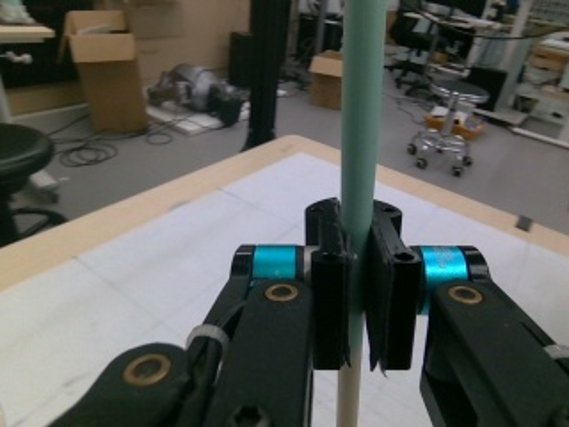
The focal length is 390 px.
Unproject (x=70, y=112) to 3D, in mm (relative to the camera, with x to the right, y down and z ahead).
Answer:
(-1324, -624, 2479)

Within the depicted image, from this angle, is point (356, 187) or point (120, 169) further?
point (120, 169)

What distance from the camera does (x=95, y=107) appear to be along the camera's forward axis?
2174mm

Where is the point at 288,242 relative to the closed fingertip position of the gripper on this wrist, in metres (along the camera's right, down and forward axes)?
(-0.012, 0.027, 0.341)

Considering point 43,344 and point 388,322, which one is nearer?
point 388,322

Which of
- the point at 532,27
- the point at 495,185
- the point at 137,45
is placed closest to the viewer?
the point at 495,185

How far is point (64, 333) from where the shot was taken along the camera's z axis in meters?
0.327

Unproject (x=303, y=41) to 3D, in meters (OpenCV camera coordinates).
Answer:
(0.182, -1.623, 3.635)

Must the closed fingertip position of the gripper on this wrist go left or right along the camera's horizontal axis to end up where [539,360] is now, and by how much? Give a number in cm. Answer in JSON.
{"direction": "right", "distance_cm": 1.8}

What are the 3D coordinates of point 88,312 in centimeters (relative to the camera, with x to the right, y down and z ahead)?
(-17.0, 8.6, 34.7)

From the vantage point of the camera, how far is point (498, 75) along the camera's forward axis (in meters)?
3.011

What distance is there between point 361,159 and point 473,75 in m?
3.610

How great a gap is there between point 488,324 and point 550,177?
2.844 meters

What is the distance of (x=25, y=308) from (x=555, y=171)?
292.9cm

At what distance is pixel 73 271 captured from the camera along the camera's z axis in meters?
0.387

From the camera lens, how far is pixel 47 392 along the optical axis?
0.284 metres

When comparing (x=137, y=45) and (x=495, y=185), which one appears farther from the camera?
(x=137, y=45)

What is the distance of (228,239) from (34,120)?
240.8cm

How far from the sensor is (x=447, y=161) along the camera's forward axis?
2.371 metres

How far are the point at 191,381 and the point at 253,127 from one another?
150.8 centimetres

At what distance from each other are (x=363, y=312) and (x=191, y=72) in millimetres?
2731

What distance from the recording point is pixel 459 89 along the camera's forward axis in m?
2.072

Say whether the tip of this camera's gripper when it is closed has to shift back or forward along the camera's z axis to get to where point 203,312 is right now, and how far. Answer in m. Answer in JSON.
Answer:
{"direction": "forward", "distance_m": 0.243}

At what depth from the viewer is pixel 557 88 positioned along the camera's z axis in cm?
370.6

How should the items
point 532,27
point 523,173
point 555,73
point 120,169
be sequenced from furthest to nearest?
point 555,73
point 532,27
point 523,173
point 120,169

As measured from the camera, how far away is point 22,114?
238.3 cm

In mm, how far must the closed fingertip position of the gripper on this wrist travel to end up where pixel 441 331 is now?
50
